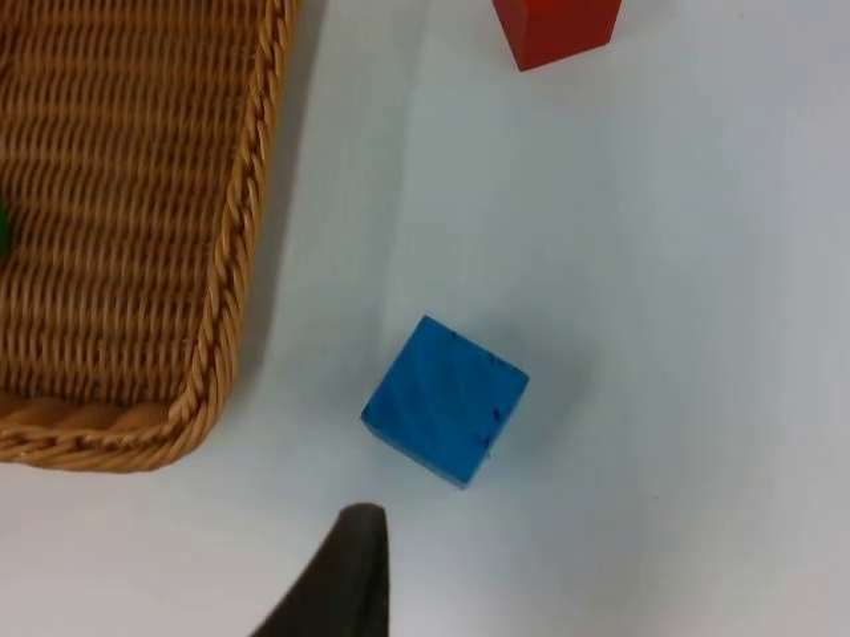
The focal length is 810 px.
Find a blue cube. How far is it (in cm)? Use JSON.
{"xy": [445, 398], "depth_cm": 31.6}
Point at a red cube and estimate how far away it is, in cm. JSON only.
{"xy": [558, 27], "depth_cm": 37.8}
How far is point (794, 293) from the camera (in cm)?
37.0
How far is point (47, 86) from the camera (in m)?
0.399
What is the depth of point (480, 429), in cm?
31.3
